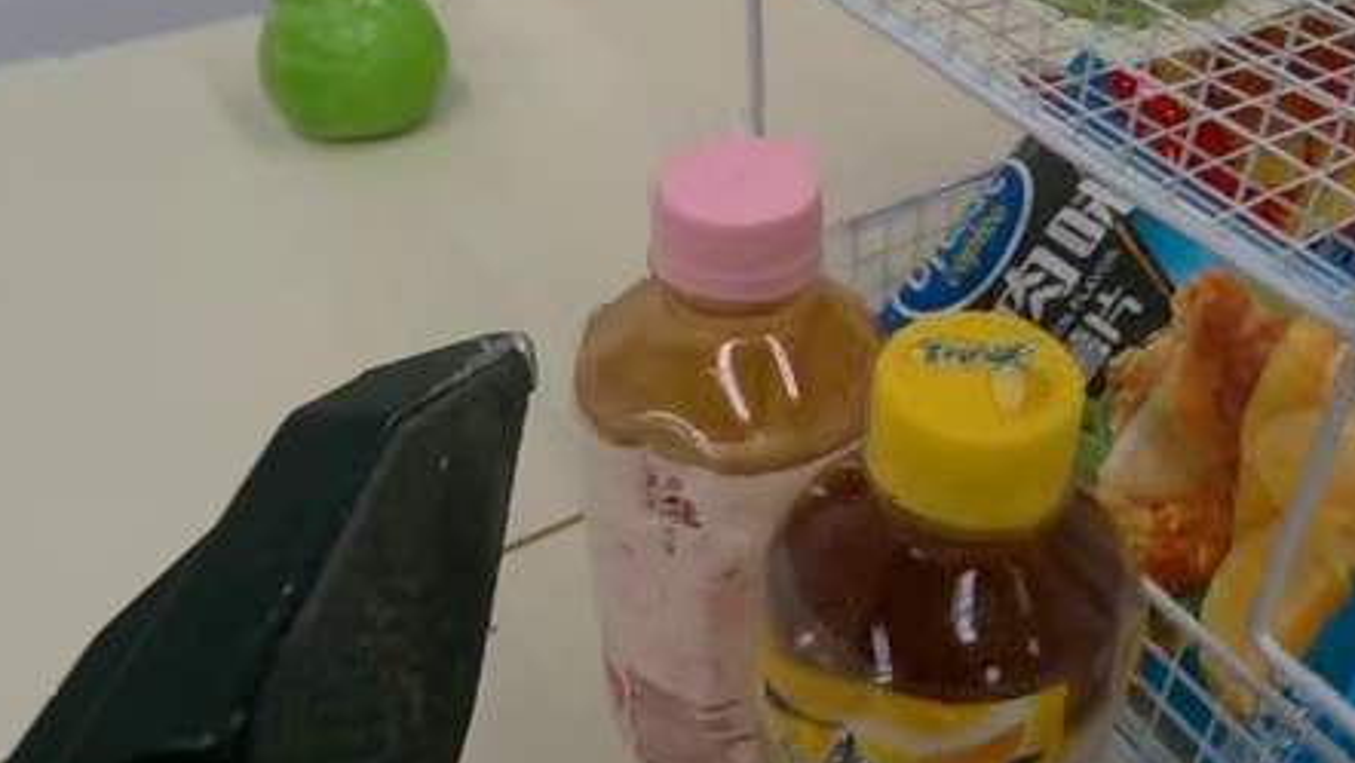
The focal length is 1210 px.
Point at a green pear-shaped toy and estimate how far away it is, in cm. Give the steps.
Pixel: (347, 47)
Endpoints: (265, 30), (439, 30)
Size in pixels = 439 - 265 = 174 px
Physical size ≈ 6.7 cm
Distance from the camera = focal length * physical size / size in pixels = 1210 * 6.7 / 174 = 46.6 cm
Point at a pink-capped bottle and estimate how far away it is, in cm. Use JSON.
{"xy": [725, 375], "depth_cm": 21.1}
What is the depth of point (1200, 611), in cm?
26.2
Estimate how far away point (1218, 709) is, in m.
0.259
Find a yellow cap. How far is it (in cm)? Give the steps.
Pixel: (976, 393)
Endpoints: (958, 527), (989, 315)
Size in pixels = sqrt((989 - 958)^2 + (527 - 315)^2) = 214 px
Physical size ≈ 3.2 cm
Distance from the camera = focal length * physical size / size in pixels = 1210 * 3.2 / 214 = 18.1 cm
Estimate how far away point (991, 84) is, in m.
0.246
